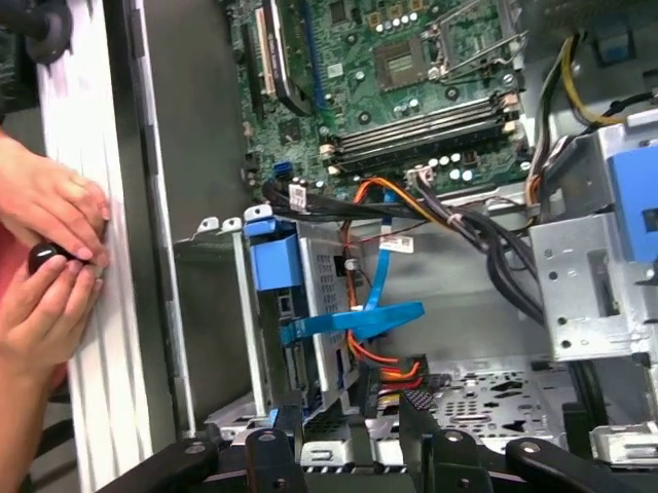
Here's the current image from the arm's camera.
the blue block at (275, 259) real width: 27 mm
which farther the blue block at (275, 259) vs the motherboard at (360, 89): The motherboard
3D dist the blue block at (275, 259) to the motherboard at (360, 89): 210 mm
